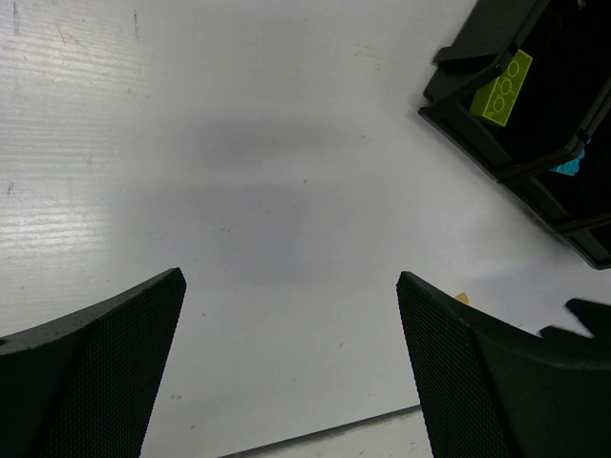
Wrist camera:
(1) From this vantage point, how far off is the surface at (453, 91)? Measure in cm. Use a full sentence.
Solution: The surface at (453, 91) lies at roughly 28.6 centimeters from the camera.
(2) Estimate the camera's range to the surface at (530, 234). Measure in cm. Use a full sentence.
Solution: From the viewpoint of this photo, the surface at (530, 234) is 44.6 centimeters away.
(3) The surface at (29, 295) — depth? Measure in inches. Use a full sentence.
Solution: The surface at (29, 295) has a depth from the camera of 10.2 inches.
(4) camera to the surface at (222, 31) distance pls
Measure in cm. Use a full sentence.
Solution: The estimated depth of the surface at (222, 31) from the camera is 25.6 centimeters.
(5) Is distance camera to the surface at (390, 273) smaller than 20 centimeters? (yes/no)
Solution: No
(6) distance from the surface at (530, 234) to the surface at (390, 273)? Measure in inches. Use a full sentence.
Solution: A string stretched from the surface at (530, 234) to the surface at (390, 273) would measure 7.8 inches.
